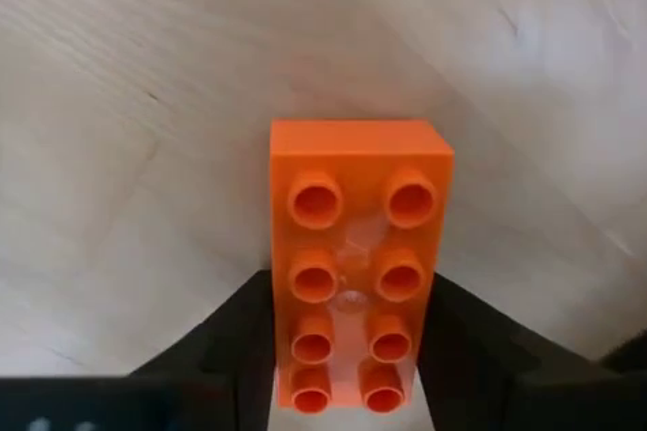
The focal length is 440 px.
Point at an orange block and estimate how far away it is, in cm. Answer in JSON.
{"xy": [360, 170], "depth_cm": 7.7}
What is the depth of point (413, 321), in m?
0.089
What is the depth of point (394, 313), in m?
0.090
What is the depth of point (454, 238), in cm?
10.6
